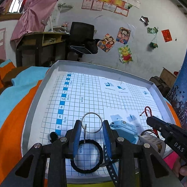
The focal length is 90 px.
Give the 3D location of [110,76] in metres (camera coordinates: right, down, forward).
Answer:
(0.050, -0.050, 0.257)

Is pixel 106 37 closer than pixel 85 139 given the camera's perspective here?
No

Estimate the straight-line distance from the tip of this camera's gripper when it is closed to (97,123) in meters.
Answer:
0.025

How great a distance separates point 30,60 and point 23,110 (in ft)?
3.112

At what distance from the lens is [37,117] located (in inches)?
4.56

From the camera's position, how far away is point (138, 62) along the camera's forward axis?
1770 millimetres

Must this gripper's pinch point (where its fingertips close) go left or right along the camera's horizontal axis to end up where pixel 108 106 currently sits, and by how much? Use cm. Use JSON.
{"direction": "right", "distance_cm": 3.4}

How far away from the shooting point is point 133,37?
1457 mm

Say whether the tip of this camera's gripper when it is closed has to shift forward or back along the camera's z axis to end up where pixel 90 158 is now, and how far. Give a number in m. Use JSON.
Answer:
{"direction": "back", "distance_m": 0.022}

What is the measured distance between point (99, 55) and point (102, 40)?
43.6cm

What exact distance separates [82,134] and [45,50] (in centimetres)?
168.6

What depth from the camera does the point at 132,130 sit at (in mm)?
113

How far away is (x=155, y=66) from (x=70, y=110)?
7.789 feet

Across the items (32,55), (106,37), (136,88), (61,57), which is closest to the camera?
(136,88)

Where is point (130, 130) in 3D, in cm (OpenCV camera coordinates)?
(5.3, 5.2, 11.2)

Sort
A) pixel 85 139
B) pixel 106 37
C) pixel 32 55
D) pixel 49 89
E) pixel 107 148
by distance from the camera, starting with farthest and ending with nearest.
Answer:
pixel 106 37, pixel 32 55, pixel 49 89, pixel 85 139, pixel 107 148

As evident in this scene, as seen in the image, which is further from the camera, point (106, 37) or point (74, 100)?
point (106, 37)

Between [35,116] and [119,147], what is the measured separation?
12.4cm

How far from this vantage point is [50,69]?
0.181 m

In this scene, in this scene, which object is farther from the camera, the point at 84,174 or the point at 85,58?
the point at 85,58

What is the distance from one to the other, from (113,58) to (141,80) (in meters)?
1.679

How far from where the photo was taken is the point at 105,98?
0.197 m

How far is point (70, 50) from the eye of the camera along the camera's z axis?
120.3 cm

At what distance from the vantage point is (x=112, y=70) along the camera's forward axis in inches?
9.83

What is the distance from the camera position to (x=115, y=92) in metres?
0.223

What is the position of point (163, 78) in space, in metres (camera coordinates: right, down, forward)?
(1.140, -0.268, 1.094)

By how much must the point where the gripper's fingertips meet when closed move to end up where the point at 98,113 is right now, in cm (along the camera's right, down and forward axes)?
(1.2, -0.7, 3.6)
